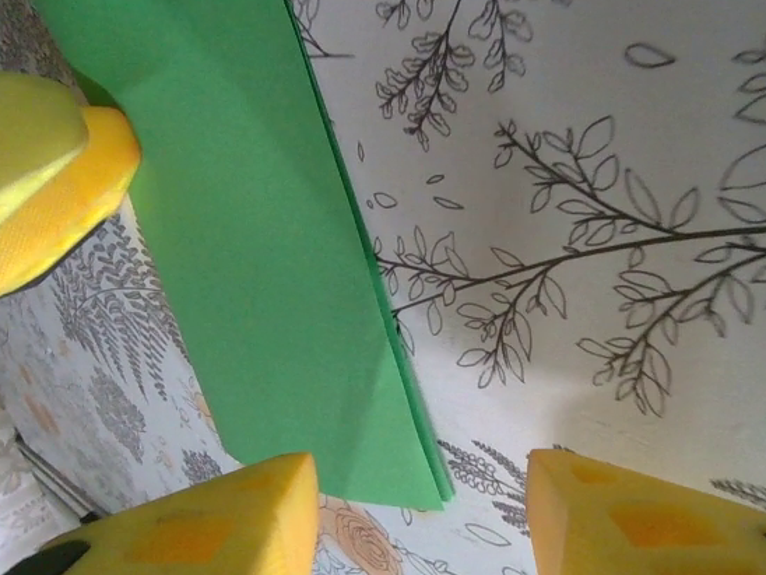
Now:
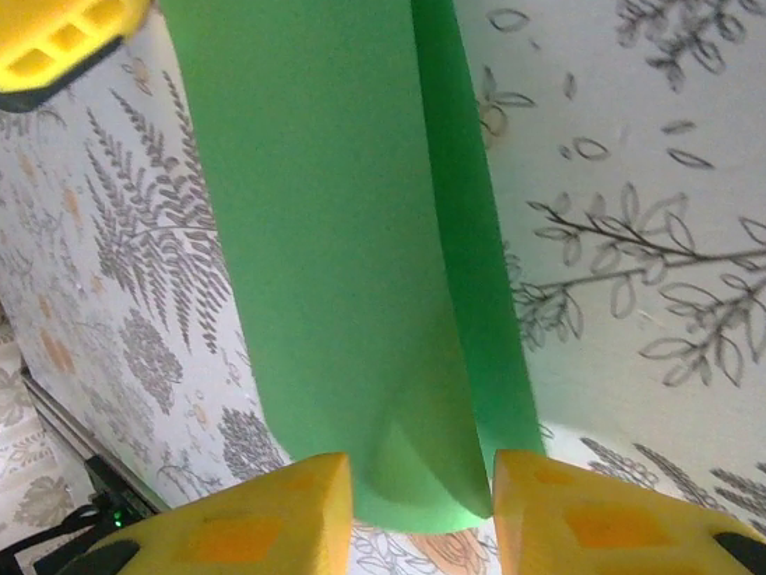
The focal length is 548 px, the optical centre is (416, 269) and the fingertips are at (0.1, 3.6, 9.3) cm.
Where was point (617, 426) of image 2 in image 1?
[458, 426]
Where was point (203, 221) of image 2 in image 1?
[135, 282]
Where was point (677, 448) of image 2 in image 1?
[500, 440]
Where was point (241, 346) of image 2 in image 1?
[184, 391]
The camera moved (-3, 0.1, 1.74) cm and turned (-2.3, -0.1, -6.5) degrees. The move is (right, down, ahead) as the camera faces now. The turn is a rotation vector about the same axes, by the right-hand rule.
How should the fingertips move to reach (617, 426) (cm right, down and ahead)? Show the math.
In image 1: (458, 426)
Lens distortion: small
With the camera's turn undone = (458, 426) rotated by (2.3, 0.1, 6.5) degrees = (442, 406)
Shift in x = 442 - 617 = -175 px
Pixels from centre = 442 - 416 = 26 px
Depth = (focal length * move right - pixels from centre * move ahead) / shift = (548 * (-3) - 26 * 1.74) / (-175) = (-1644 - 45.24) / (-175) = -1689.24 / (-175) = 9.7 cm
Right of the camera = (x - centre x) * depth / focal length = (617 - 416) * 9.7 / 548 = 3.6 cm
Down from the camera = (y - centre y) * depth / focal length = (426 - 269) * 9.7 / 548 = 2.8 cm
Offset = (right, down, depth) - fingertips = (3.6, 2.8, 9.7) - (0.1, 3.6, 9.3) = (3.5, -0.8, 0.4) cm
Between the fingers? maybe
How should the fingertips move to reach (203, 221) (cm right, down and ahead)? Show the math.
In image 1: (135, 282)
Lens distortion: small
With the camera's turn undone = (135, 282) rotated by (2.3, 0.1, 6.5) degrees = (138, 228)
Shift in x = 138 - 203 = -65 px
Pixels from centre = 138 - 416 = -278 px
Depth = (focal length * move right - pixels from centre * move ahead) / shift = (548 * (-3) - (-278) * 1.74) / (-65) = (-1644 - (-483.72)) / (-65) = -1160.28 / (-65) = 17.9 cm
Right of the camera = (x - centre x) * depth / focal length = (203 - 416) * 17.9 / 548 = -7.0 cm
Down from the camera = (y - centre y) * depth / focal length = (221 - 269) * 17.9 / 548 = -1.6 cm
Offset = (right, down, depth) - fingertips = (-7.0, -1.6, 17.9) - (0.1, 3.6, 9.3) = (-7.1, -5.2, 8.6) cm
Between the fingers? no
